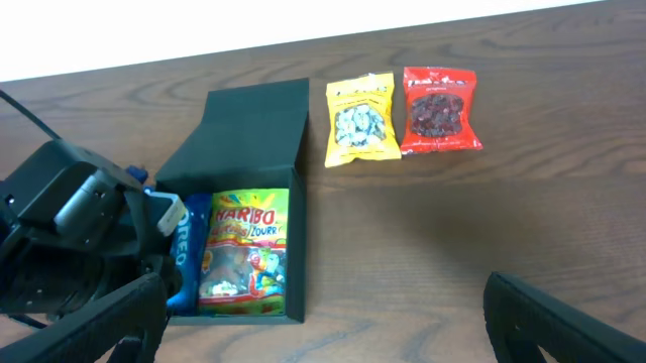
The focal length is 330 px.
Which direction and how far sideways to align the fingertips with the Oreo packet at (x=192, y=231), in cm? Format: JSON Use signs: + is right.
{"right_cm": -17.8}
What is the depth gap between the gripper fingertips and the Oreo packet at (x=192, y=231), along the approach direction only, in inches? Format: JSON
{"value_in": 12.1}
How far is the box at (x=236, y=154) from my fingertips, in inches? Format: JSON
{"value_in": 15.7}
